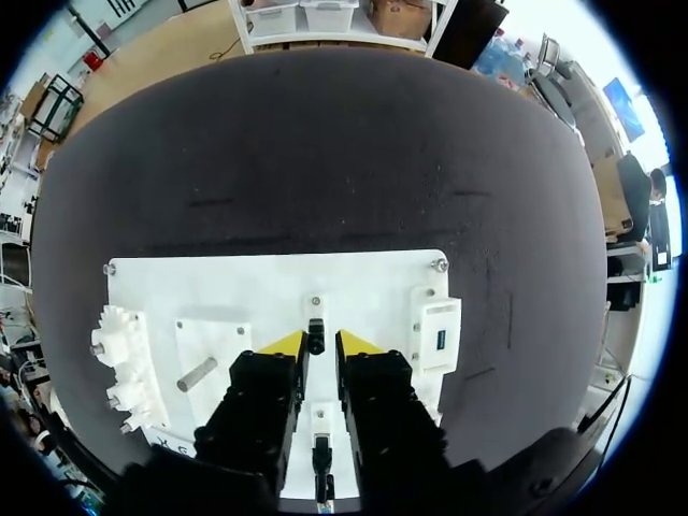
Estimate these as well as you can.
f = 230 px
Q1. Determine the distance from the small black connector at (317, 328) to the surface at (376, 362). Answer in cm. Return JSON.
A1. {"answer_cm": 3.9}

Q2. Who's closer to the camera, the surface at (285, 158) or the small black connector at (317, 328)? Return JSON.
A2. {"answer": "small black connector at (317, 328)"}

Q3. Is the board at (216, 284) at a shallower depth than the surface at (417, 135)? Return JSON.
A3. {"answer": true}

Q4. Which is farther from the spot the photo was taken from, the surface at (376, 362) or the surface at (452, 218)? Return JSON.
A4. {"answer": "surface at (452, 218)"}

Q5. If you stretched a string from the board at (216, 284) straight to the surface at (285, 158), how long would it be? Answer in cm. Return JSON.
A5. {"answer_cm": 10.4}

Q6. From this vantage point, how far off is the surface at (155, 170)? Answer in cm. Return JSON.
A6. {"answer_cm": 15.4}

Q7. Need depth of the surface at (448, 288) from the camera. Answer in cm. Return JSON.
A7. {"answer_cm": 15.5}

